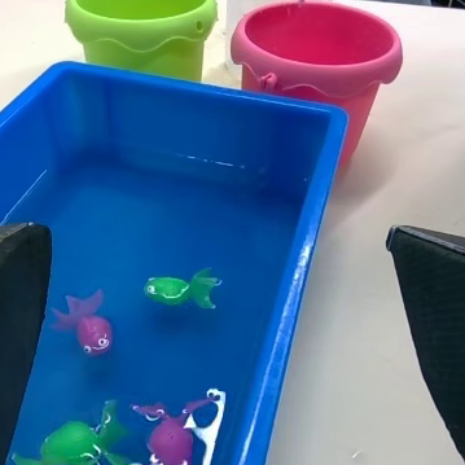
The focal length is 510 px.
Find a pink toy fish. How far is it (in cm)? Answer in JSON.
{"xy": [92, 328], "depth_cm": 25.3}
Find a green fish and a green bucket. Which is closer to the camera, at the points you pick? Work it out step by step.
Green fish: at (172, 292), depth ≈ 26.9 cm
Green bucket: at (127, 1), depth ≈ 42.6 cm
Depths: 26.9 < 42.6
Closer: green fish
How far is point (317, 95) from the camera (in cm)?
32.0
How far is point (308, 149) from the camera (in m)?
0.312
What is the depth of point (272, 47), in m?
0.388
